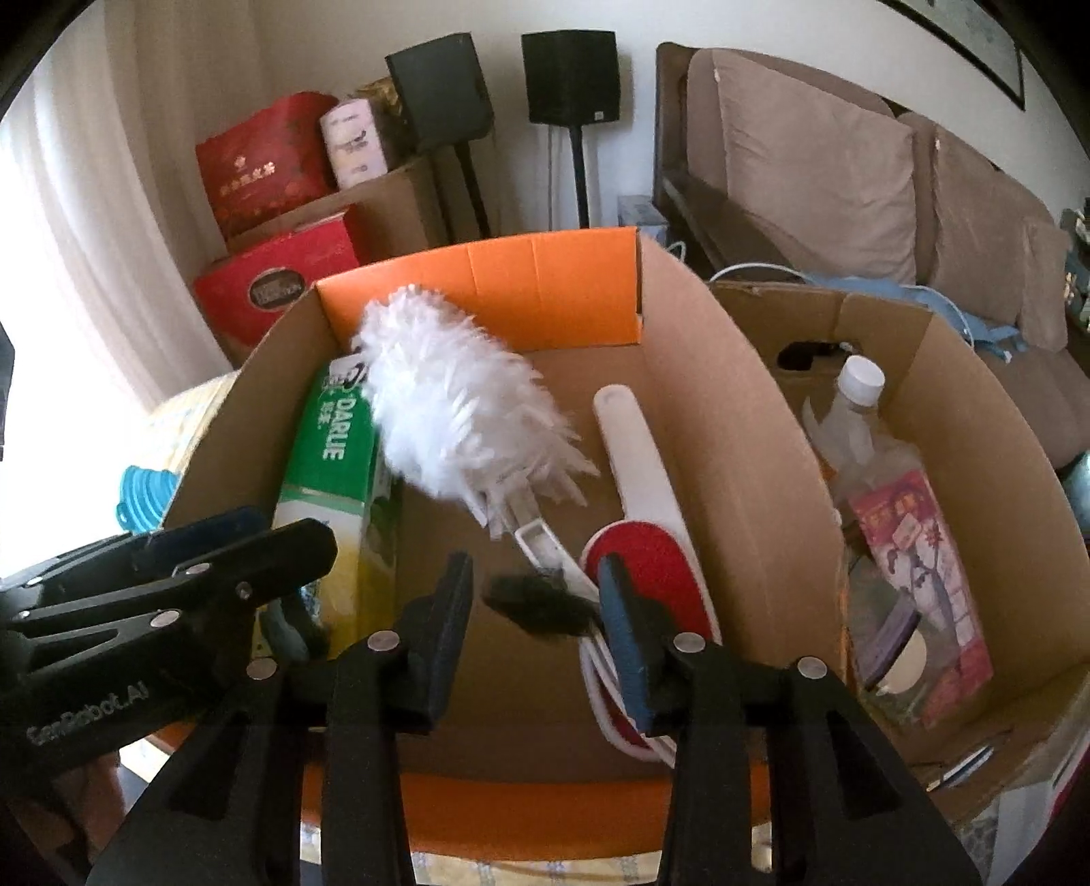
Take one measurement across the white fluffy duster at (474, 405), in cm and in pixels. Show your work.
Actual size ≈ 7.3 cm
Opposite edges: (414, 485), (514, 354)
Size in the image = √((514 − 414)² + (485 − 354)²) = 165 px
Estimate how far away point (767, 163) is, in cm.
54.5
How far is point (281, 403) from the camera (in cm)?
22.6
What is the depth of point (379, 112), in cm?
51.6
